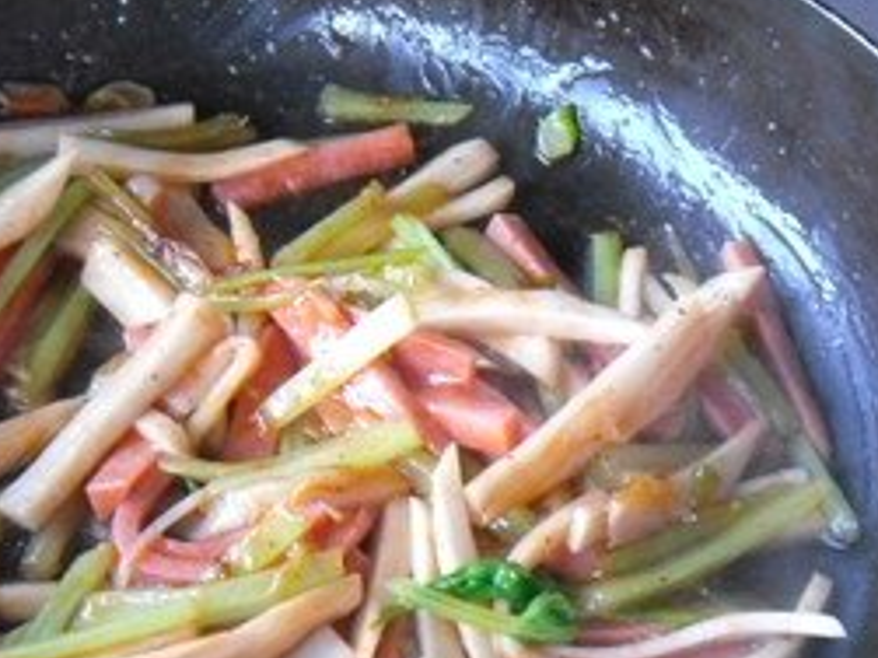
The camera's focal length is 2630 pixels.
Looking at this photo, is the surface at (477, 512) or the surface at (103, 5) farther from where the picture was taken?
The surface at (103, 5)
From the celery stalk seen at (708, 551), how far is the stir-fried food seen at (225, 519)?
3.1 inches
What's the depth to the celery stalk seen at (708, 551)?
16.7 inches
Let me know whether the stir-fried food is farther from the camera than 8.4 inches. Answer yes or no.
Yes
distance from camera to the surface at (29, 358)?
18.4 inches
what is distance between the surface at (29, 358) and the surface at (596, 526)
4.2 inches
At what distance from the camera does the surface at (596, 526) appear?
16.6 inches
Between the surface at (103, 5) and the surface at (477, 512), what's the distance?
5.3 inches
